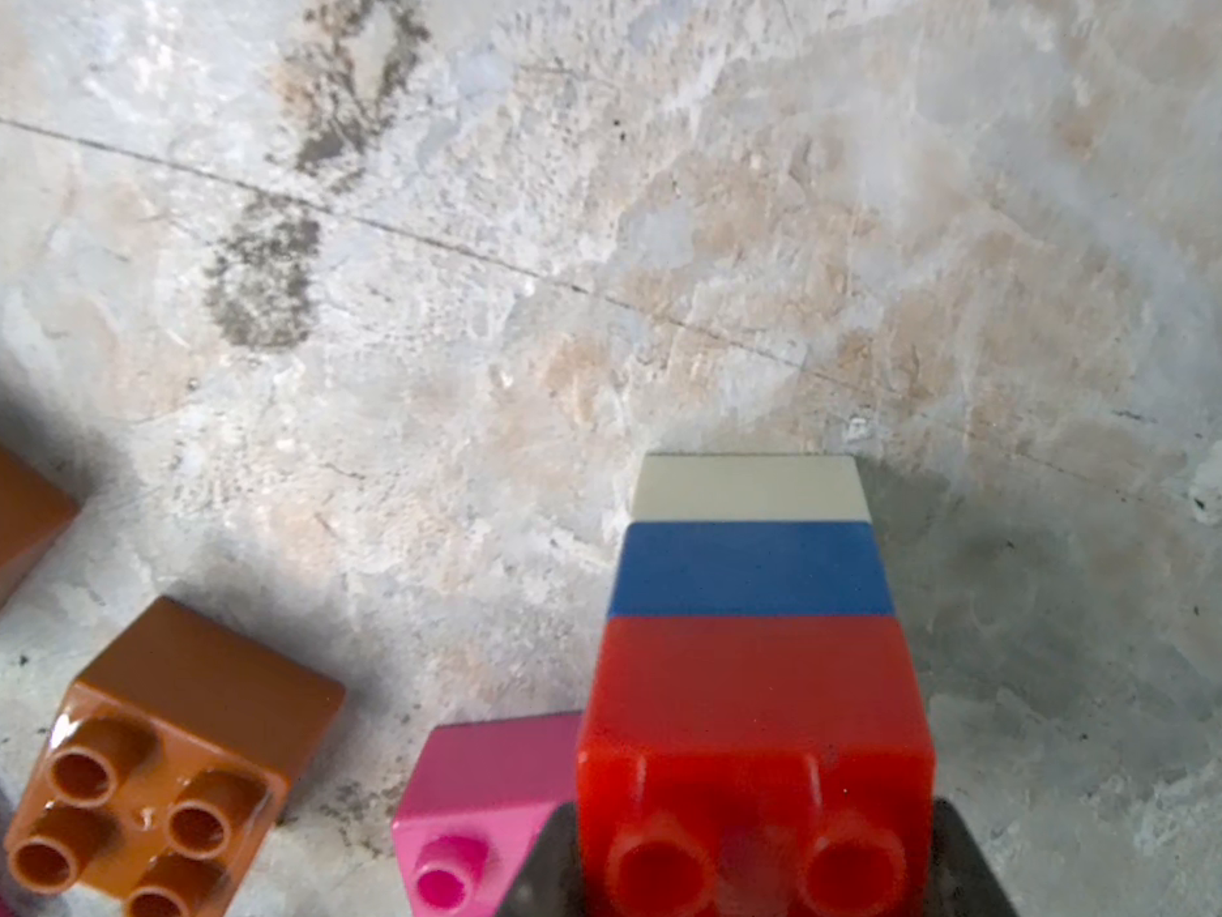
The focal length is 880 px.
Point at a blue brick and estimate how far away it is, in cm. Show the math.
Position in the image: (692, 570)
Opposite edges: (619, 568), (883, 568)
Span in the image = 883 − 619 = 264 px
Physical span ≈ 3.1 cm
Depth = focal length × physical span ÷ span in the image = 880 × 3.1 ÷ 264 = 10.3 cm
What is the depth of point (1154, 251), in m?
0.121
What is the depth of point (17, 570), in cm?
12.4
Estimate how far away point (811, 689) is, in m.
0.083
